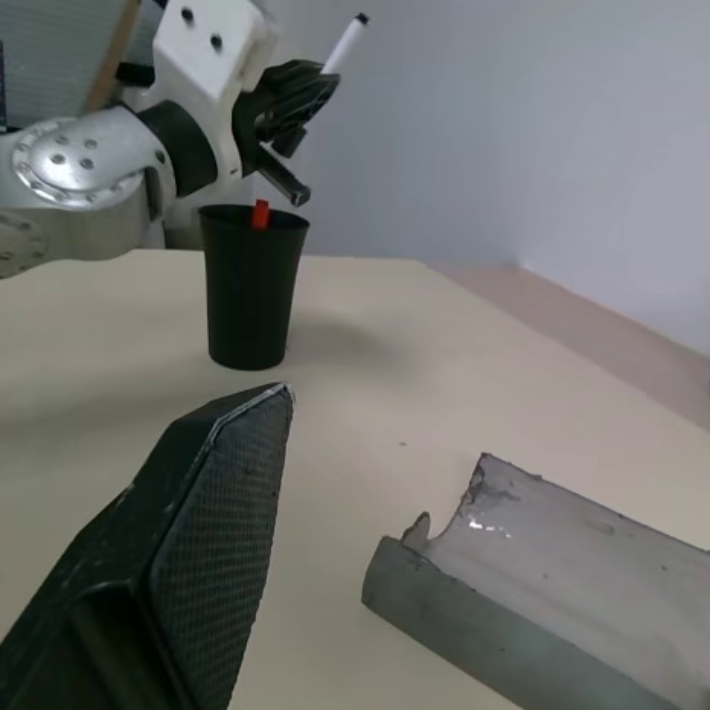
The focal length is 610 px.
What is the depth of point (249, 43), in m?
0.275
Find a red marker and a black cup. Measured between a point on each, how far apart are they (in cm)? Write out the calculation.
Red marker: pixel (259, 217), depth ≈ 41.5 cm
Black cup: pixel (259, 320), depth ≈ 45.5 cm
Difference across the image ≈ 7.0 cm
Depth difference = 45.5 − 41.5 = 4.0 cm
Total distance = √(difference across the image² + depth difference²) = √(7.0² + 4.0²) = 8.1 cm
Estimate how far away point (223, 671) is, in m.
0.071
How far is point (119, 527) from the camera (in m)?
0.061
